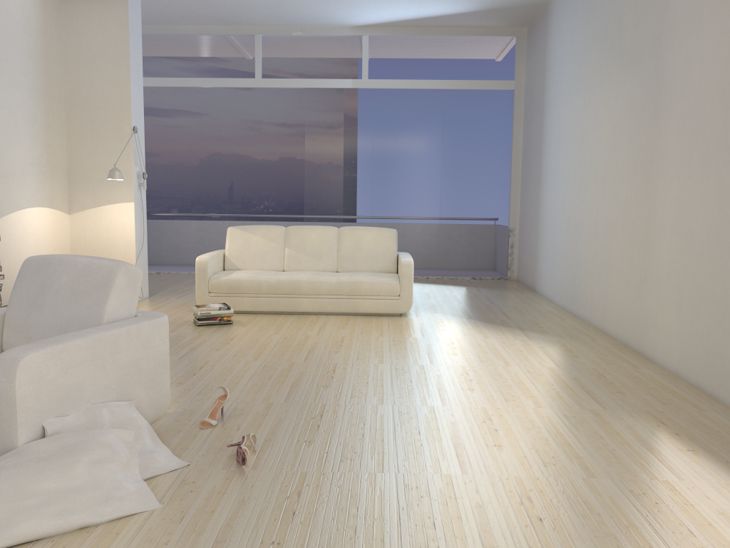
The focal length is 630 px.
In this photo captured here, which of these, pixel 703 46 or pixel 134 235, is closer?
pixel 703 46

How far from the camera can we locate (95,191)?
6.77m

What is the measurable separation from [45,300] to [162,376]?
0.65 metres

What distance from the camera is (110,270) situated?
2.92 metres

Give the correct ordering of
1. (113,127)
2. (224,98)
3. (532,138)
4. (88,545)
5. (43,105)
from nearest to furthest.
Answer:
1. (88,545)
2. (43,105)
3. (113,127)
4. (532,138)
5. (224,98)

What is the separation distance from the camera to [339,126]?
9170 mm

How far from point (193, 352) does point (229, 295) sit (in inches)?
64.1

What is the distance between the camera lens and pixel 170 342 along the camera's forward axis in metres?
5.01

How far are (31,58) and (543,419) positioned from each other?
223 inches

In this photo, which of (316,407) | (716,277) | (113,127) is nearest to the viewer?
(316,407)

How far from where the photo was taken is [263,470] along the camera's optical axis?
2.67 m

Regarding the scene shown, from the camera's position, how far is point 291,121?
15.2 metres

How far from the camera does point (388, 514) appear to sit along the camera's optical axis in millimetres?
2314

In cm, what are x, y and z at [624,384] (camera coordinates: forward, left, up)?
(401, -164, -70)

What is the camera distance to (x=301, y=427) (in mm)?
3181

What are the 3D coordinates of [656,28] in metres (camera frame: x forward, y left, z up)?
(4.65, -2.14, 1.81)

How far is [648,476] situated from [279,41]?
8449mm

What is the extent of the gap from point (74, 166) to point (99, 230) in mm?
716

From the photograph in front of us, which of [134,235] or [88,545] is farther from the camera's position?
[134,235]

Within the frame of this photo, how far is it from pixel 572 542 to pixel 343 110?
7800mm

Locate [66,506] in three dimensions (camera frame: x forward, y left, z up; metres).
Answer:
(2.17, 1.03, -0.80)

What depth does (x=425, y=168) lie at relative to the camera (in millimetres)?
9206

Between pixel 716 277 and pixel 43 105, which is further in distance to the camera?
pixel 43 105
